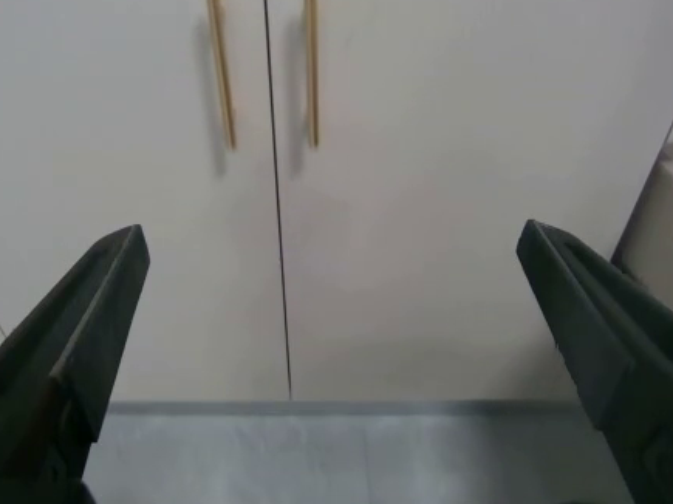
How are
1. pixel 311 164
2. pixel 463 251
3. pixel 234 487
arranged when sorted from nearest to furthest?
pixel 311 164
pixel 463 251
pixel 234 487

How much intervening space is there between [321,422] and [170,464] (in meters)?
0.259

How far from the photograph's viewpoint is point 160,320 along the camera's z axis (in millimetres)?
659

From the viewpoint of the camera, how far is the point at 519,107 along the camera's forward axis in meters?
0.516

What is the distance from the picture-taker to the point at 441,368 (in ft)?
2.513

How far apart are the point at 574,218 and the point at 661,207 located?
0.086 meters

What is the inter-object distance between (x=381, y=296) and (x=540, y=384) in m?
0.330

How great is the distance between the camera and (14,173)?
51.3 centimetres

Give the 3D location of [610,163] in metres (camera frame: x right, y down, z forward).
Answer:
(0.292, -0.096, 0.566)

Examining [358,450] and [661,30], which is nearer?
[661,30]

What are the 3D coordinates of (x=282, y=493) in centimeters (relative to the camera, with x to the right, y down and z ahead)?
(-8.6, 37.8, 77.6)

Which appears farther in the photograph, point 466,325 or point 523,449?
point 523,449

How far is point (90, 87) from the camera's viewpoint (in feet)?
1.524

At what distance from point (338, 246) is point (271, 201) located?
100mm

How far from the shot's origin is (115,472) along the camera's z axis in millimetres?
786

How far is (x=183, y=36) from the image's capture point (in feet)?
1.460

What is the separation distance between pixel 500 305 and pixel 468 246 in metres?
0.119

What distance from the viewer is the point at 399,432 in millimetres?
867

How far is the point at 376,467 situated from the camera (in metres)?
0.817

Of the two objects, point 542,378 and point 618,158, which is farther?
point 542,378

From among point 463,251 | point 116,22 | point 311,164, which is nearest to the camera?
point 116,22

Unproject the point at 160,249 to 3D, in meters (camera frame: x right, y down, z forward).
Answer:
(-0.212, -0.003, 0.588)

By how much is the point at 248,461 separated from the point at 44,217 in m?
0.501
